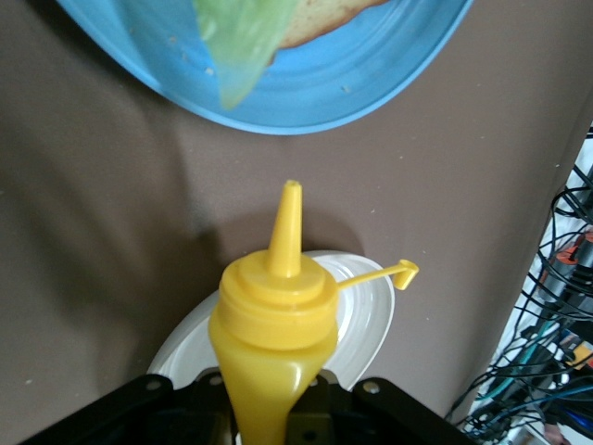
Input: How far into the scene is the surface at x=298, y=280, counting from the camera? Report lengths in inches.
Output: Its depth is about 4.2 in.
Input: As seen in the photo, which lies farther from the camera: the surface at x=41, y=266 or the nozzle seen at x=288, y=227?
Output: The surface at x=41, y=266 is the farther one.
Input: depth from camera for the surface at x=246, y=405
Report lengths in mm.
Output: That's 103 mm.
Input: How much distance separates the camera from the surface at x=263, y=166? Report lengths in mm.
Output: It's roughly 192 mm from the lens.
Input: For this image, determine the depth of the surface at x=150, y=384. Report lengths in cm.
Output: That's 11.2 cm.
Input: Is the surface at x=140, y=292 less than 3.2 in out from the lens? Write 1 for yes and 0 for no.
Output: 0
